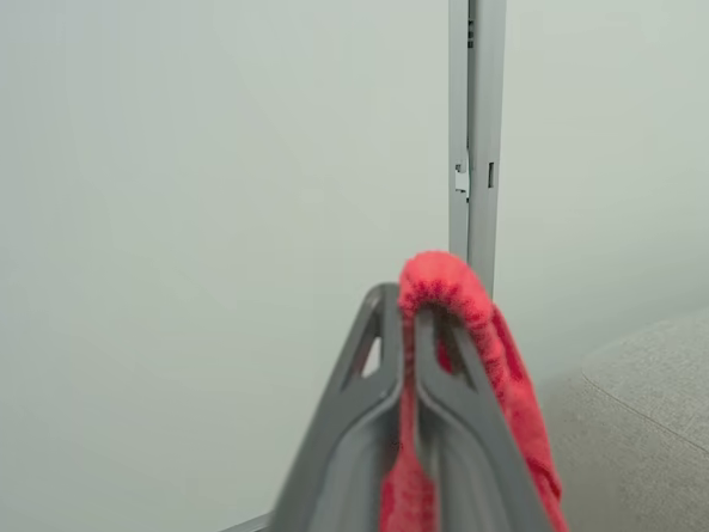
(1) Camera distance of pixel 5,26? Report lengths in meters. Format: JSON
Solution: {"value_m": 0.505}
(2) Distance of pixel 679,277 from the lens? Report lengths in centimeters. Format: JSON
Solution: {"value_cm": 101.7}
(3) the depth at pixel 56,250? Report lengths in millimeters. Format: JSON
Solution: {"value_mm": 569}
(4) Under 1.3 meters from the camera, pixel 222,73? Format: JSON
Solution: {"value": true}
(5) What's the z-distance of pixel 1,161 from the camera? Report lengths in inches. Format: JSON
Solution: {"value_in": 20.9}
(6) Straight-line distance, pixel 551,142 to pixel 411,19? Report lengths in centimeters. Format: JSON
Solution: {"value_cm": 27.2}
